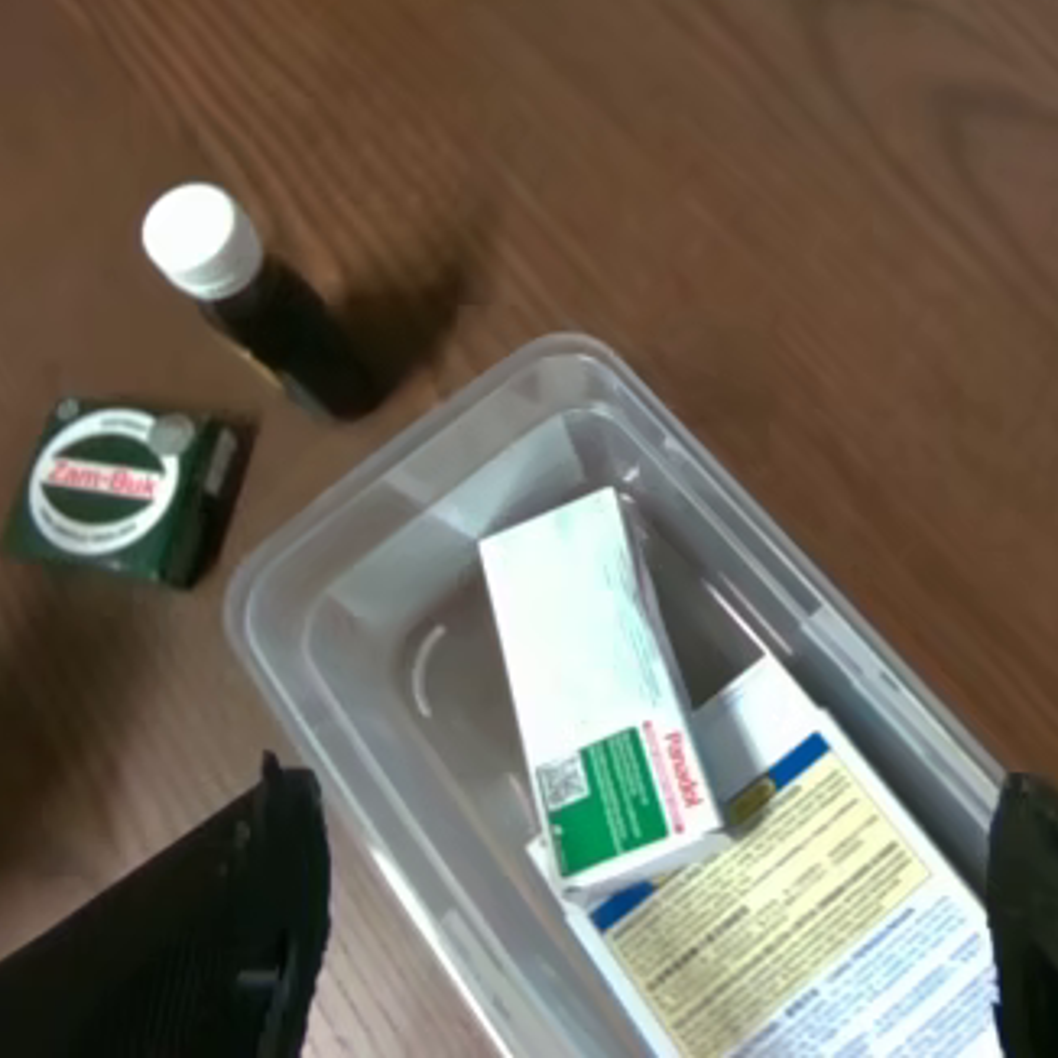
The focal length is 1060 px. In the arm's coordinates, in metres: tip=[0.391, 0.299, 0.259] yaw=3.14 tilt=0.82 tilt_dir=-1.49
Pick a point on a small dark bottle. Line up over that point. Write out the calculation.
Small dark bottle: pixel (251, 293)
Spot straight below the gripper: (730, 885)
Gap right in the picture ≈ -0.144 m
Gap up in the picture ≈ 0.171 m
Picture right, in the arm's axes = (cos(yaw), sin(yaw)) = (cos(3.14), sin(3.14)) = (-1.000, 0.002)
Picture up, in the arm's axes = (-sin(yaw), cos(yaw)) = (-0.002, -1.000)
Move = gap right * picture right + gap up * picture up = -0.144 * (-1.000, 0.002) + 0.171 * (-0.002, -1.000) = (0.144, -0.171) m
New position = tip + move = (0.391, 0.299) + (0.144, -0.171) = (0.535, 0.128) m
Length of the move = sqrt(0.144^2 + (-0.171)^2) = 0.224 m
Lined up to begin with (within 0.02 m)? 0.224 >= 0.02, so no
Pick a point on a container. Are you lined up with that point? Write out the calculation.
Container: pixel (358, 615)
Spot straight below the gripper: (730, 885)
Gap right in the picture ≈ -0.120 m
Gap up in the picture ≈ 0.082 m
Picture right, in the arm's axes = (cos(yaw), sin(yaw)) = (cos(3.14), sin(3.14)) = (-1.000, 0.002)
Picture up, in the arm's axes = (-sin(yaw), cos(yaw)) = (-0.002, -1.000)
Move = gap right * picture right + gap up * picture up = -0.120 * (-1.000, 0.002) + 0.082 * (-0.002, -1.000) = (0.120, -0.082) m
New position = tip + move = (0.391, 0.299) + (0.120, -0.082) = (0.511, 0.217) m
Length of the move = sqrt(0.120^2 + (-0.082)^2) = 0.145 m
Lined up (within 0.02 m)? 0.145 >= 0.02, so no
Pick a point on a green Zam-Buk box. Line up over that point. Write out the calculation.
Green Zam-Buk box: pixel (121, 501)
Spot straight below the gripper: (730, 885)
Gap right in the picture ≈ -0.217 m
Gap up in the picture ≈ 0.128 m
Picture right, in the arm's axes = (cos(yaw), sin(yaw)) = (cos(3.14), sin(3.14)) = (-1.000, 0.002)
Picture up, in the arm's axes = (-sin(yaw), cos(yaw)) = (-0.002, -1.000)
Move = gap right * picture right + gap up * picture up = -0.217 * (-1.000, 0.002) + 0.128 * (-0.002, -1.000) = (0.217, -0.128) m
New position = tip + move = (0.391, 0.299) + (0.217, -0.128) = (0.608, 0.171) m
Length of the move = sqrt(0.217^2 + (-0.128)^2) = 0.252 m
Lined up to begin with (within 0.02 m)? 0.252 >= 0.02, so no
